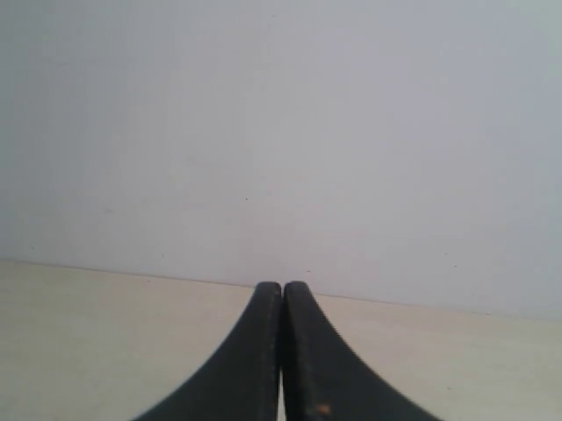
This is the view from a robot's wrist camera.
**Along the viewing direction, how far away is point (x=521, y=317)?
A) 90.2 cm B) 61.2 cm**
B)

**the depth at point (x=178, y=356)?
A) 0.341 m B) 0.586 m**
B)

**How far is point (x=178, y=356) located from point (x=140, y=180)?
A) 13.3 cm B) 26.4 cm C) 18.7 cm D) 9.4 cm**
B)

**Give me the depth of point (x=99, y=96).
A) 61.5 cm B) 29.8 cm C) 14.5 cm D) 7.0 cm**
A)

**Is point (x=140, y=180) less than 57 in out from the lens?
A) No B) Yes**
B)

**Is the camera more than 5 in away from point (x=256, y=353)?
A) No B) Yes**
A)

